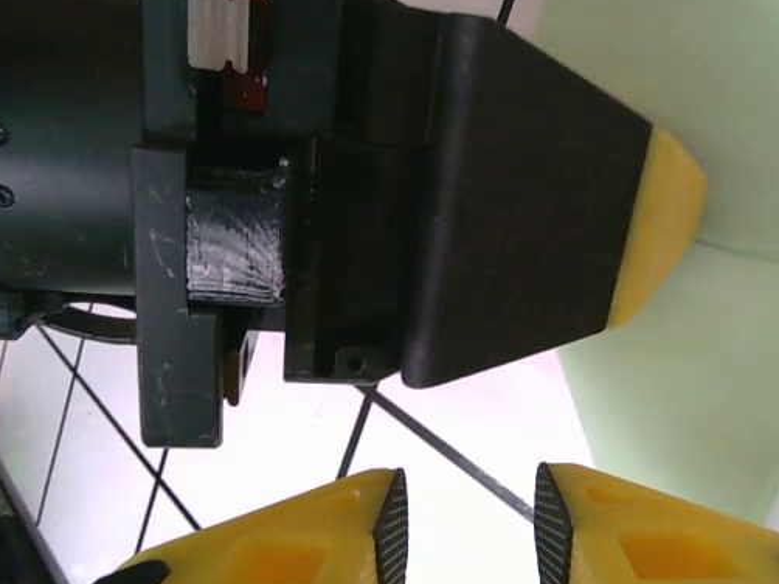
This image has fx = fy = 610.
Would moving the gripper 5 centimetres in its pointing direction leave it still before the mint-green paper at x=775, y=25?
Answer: yes
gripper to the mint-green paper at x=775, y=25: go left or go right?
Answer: right
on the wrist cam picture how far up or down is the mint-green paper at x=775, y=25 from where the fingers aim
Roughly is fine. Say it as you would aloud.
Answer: six centimetres up
